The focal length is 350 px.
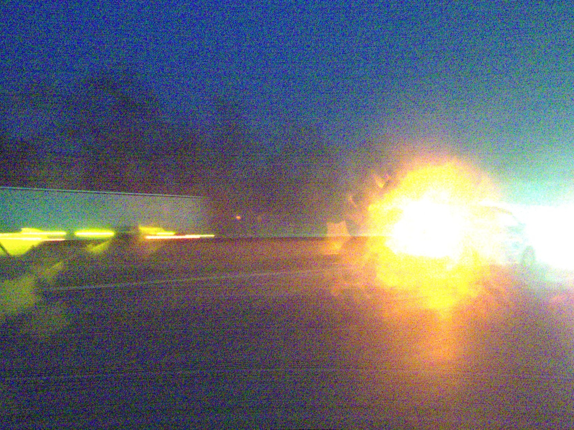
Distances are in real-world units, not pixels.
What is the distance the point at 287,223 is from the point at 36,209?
2373 cm

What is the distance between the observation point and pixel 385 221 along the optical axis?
8646 mm

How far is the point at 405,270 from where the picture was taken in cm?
842

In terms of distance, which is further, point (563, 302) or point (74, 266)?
point (74, 266)

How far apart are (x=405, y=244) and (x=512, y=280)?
111 inches

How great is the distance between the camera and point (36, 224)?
981 inches

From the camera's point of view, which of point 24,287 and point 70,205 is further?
point 70,205

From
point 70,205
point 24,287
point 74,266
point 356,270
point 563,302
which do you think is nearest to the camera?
point 563,302

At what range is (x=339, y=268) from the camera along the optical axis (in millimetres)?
9788

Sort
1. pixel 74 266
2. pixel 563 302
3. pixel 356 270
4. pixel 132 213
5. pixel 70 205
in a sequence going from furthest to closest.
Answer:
pixel 132 213, pixel 70 205, pixel 356 270, pixel 74 266, pixel 563 302

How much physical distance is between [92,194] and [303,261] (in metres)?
21.6

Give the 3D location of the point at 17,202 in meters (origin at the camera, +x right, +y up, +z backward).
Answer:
(-19.10, 0.81, -26.51)

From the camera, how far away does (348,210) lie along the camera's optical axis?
31.5 feet

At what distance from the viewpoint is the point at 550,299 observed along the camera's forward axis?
6.48 meters

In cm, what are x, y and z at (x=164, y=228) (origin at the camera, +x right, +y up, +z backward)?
(-962, -104, -2870)

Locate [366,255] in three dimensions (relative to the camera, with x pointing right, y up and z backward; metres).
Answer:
(2.07, -1.01, -9.11)

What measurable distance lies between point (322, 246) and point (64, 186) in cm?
2212

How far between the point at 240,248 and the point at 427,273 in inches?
200

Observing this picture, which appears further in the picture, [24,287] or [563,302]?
[24,287]

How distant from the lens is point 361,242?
367 inches

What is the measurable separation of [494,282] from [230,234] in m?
8.50

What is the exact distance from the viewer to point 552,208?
41870mm

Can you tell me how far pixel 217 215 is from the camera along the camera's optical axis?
1205 inches
